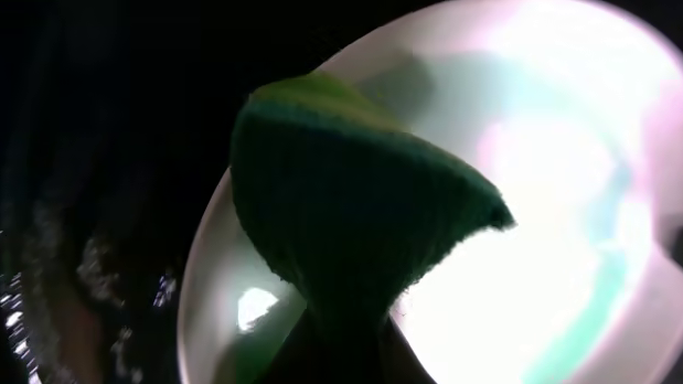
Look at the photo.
Depth estimate for pixel [25, 183], please. [cm]
9.0 centimetres
Estimate the camera's range to pixel [444, 347]. [cm]
13.5 centimetres
I'd like the distance from the camera to pixel [382, 55]. [cm]
9.7 centimetres
Depth to pixel [473, 123], please. [cm]
11.2 centimetres
